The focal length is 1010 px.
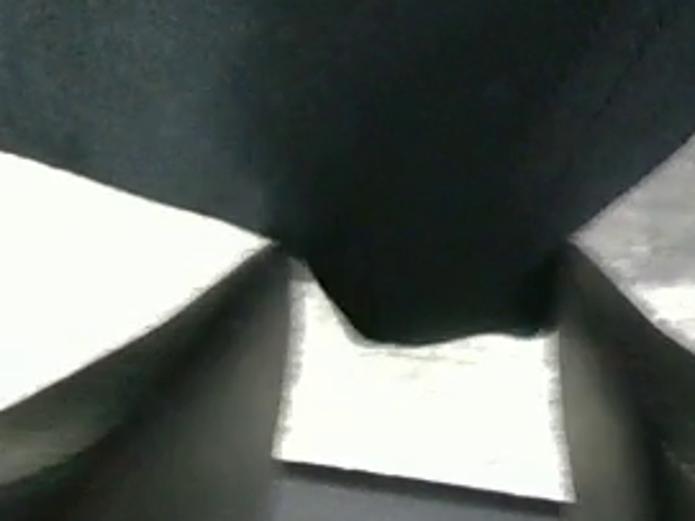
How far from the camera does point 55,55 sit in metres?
0.123

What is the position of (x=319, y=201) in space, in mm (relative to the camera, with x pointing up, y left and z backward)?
(8, 4, -139)

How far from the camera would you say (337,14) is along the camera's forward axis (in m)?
0.113

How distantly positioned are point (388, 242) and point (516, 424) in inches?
2.36

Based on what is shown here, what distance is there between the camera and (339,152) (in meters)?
0.130

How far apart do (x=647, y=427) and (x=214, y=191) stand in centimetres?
7.7

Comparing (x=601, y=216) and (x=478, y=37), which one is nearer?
(x=478, y=37)

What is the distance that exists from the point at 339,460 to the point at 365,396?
0.084 ft

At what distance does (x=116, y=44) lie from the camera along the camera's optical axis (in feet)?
0.394

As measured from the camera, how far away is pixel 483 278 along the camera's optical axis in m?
0.148

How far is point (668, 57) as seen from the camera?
11.1 centimetres

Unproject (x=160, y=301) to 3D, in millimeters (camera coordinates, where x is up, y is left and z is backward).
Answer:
(-6, 29, -165)

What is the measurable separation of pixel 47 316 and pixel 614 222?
0.303 ft

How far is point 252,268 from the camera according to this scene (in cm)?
13.1

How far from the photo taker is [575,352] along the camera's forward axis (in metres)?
0.103

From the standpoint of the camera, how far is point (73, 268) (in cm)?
16.0

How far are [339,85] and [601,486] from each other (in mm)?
59

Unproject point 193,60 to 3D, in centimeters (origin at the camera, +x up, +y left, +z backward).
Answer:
(2.4, 1.8, -12.1)
